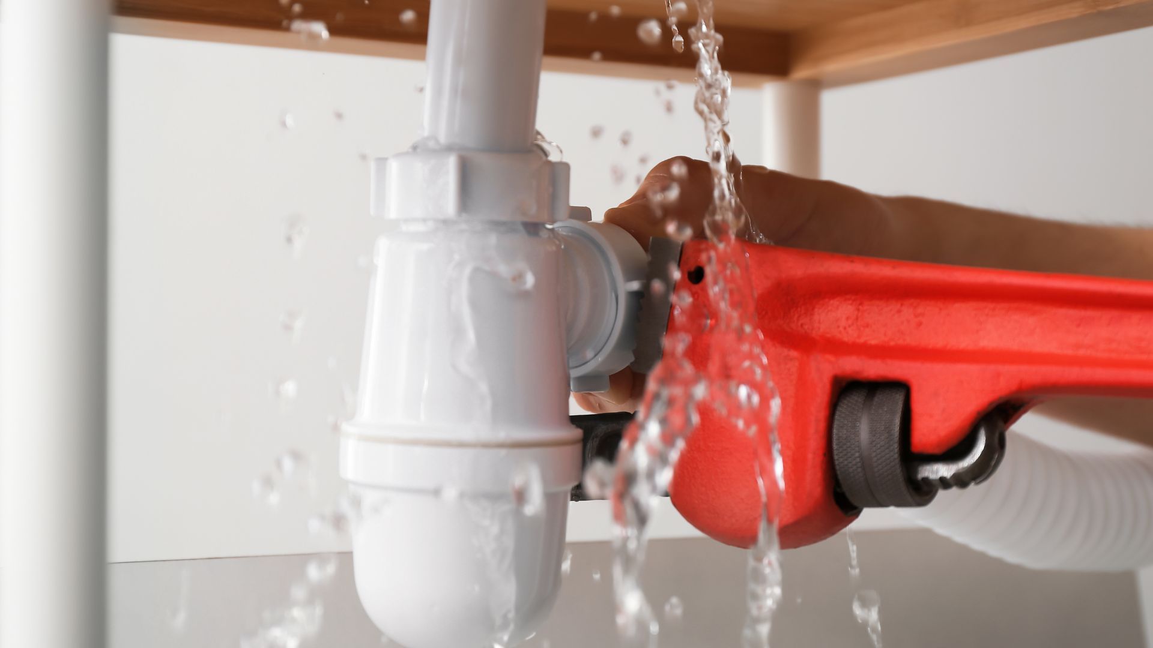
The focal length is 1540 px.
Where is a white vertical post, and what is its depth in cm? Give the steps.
Pixel: (792, 127)
Endpoints: (790, 81), (795, 174)
Size in pixels = sqrt((795 - 790)^2 + (174 - 81)^2) = 93 px
Physical size: about 4.7 cm
Distance = focal length * physical size / size in pixels = 1540 * 4.7 / 93 = 77.8 cm
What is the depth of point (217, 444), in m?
0.78
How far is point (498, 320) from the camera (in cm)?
38.2
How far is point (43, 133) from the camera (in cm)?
35.4
